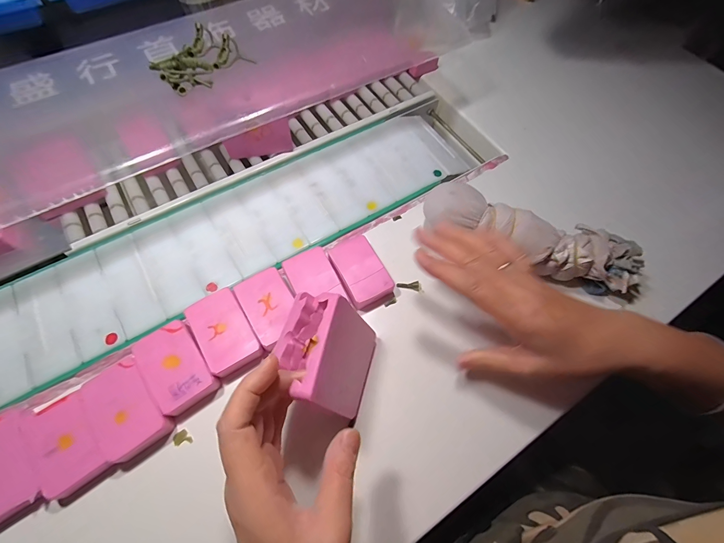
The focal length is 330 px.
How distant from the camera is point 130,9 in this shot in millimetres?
533

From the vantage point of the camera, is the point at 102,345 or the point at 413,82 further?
the point at 413,82

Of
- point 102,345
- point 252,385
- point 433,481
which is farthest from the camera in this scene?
point 102,345

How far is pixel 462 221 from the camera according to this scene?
32.5 centimetres

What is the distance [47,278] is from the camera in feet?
1.08

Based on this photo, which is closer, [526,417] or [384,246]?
[526,417]

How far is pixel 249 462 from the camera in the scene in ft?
0.60

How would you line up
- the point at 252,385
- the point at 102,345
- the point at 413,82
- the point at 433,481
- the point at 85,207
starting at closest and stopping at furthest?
the point at 252,385 → the point at 433,481 → the point at 102,345 → the point at 85,207 → the point at 413,82

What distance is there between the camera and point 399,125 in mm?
437

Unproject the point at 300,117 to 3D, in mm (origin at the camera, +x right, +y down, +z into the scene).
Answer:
(-83, -207, 448)

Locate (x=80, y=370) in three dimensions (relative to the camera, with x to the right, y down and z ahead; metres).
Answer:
(-0.248, 0.087, 0.294)

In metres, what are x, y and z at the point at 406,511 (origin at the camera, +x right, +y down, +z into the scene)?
(0.035, 0.190, 0.263)

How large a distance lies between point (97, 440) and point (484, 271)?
326 millimetres

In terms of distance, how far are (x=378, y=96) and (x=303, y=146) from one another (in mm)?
147

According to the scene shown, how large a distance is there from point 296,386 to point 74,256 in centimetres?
29.8

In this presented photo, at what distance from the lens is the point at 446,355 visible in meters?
0.31

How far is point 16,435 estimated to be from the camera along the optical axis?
0.26 metres

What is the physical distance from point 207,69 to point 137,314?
9.51 inches

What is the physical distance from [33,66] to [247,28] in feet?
0.67

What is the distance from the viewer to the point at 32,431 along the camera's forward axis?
259mm

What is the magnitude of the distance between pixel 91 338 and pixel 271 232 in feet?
0.62

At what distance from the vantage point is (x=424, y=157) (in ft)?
1.36
